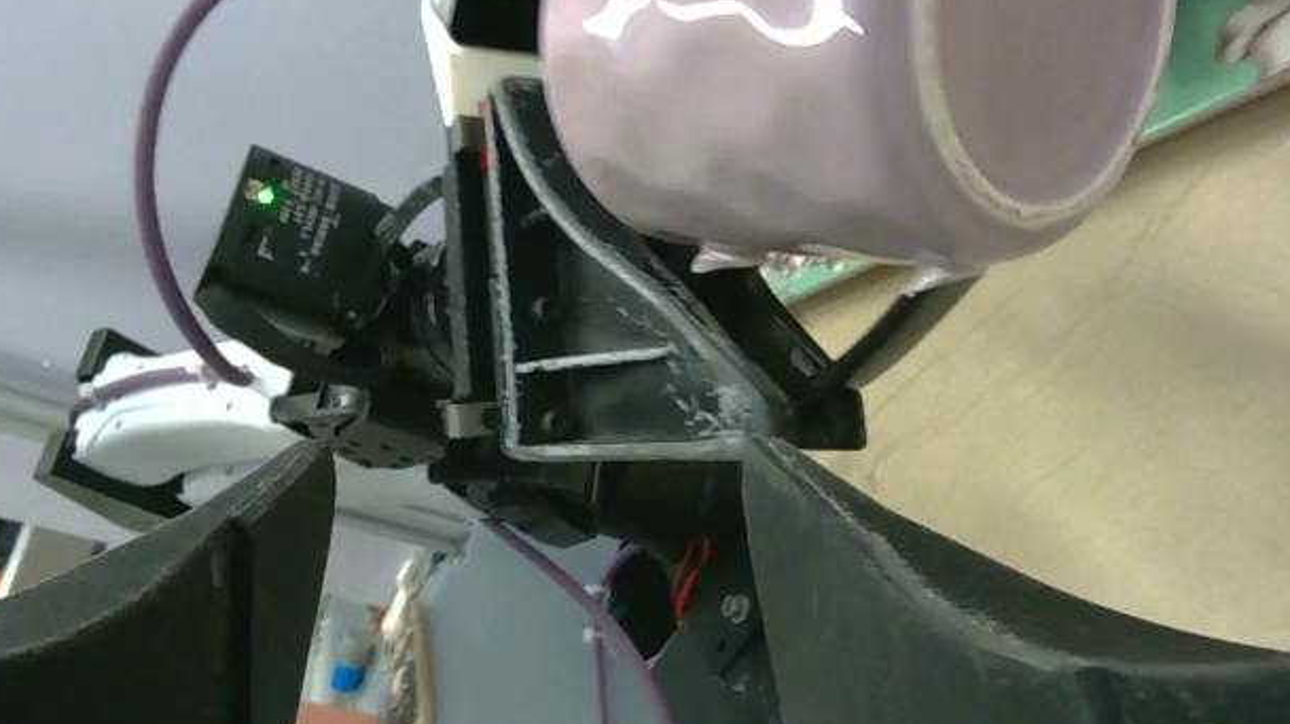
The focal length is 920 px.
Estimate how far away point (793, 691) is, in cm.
11.8
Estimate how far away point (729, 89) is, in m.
0.148
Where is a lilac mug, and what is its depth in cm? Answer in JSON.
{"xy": [858, 20], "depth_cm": 12.8}
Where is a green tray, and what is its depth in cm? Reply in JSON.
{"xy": [1288, 7], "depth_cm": 29.9}
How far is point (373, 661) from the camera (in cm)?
97.1
